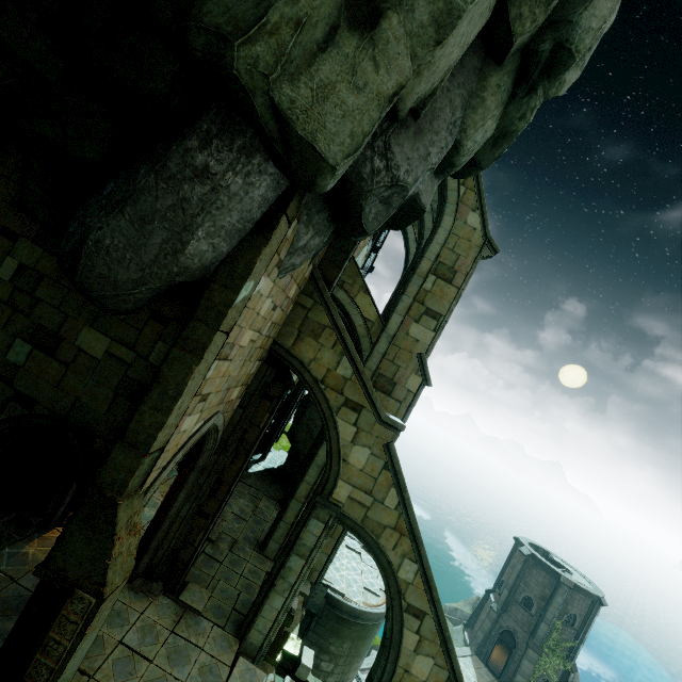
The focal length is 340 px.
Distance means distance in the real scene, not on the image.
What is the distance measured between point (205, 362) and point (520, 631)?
1417 inches

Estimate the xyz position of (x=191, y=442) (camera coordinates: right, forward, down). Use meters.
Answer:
(-3.25, 7.40, 2.21)

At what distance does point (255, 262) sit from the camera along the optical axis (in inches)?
238

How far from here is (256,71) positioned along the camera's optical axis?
171 inches

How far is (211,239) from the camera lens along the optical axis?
564 centimetres

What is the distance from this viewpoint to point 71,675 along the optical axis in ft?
20.1

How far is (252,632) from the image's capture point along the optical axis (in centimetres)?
945

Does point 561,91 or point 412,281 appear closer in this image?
point 561,91

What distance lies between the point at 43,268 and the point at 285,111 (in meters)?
5.24

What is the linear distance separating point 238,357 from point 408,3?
22.2 ft

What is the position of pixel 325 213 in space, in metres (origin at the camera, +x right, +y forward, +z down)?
(-0.33, 7.19, -2.68)

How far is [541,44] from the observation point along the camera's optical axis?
291 inches

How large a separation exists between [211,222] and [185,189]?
22.4 inches

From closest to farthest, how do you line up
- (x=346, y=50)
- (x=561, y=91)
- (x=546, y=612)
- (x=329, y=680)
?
(x=346, y=50) < (x=561, y=91) < (x=329, y=680) < (x=546, y=612)

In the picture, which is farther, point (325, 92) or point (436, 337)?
point (436, 337)

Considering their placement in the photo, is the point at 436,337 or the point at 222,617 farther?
the point at 436,337

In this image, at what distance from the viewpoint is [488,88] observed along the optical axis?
24.8 ft

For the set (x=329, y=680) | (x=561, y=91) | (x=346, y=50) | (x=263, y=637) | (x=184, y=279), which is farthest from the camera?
(x=329, y=680)

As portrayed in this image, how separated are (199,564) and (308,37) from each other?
14193 millimetres

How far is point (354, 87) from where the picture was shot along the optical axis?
5020 mm

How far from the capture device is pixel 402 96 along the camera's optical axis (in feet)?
19.3

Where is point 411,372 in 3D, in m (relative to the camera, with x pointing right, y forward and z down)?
(2.93, 14.12, 1.30)

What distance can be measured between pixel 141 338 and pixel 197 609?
27.8 ft
